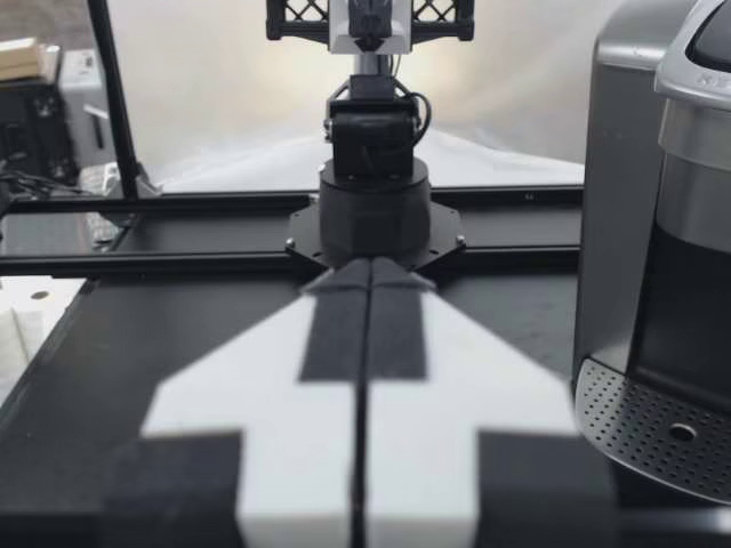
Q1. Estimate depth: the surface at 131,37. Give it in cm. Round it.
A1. 100

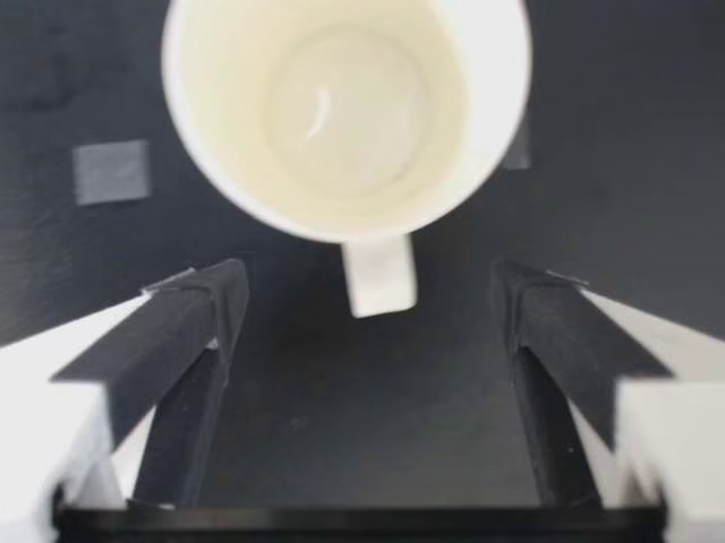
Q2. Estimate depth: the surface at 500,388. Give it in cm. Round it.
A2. 25

